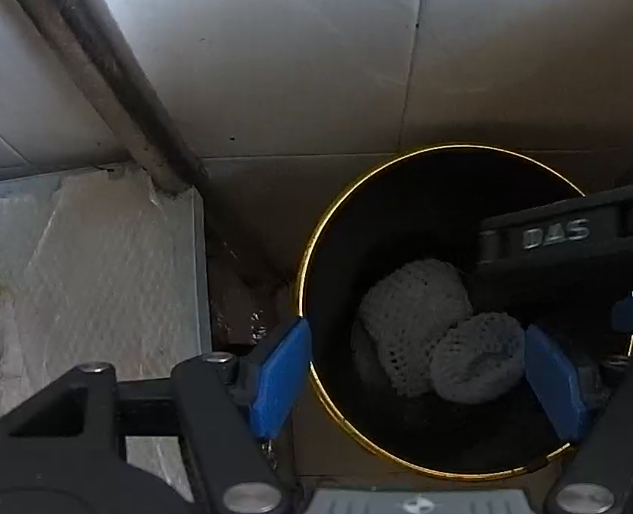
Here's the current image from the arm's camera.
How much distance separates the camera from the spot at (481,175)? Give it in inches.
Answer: Looks like 15.5 inches.
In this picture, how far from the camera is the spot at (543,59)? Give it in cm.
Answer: Estimated at 30.0 centimetres.
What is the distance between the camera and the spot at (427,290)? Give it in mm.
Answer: The depth is 536 millimetres.
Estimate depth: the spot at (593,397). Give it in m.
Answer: It's about 0.088 metres away.
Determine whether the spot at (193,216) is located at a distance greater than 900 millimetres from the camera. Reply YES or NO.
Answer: NO.
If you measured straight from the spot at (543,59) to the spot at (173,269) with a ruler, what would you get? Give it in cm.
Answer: I get 28.1 centimetres.
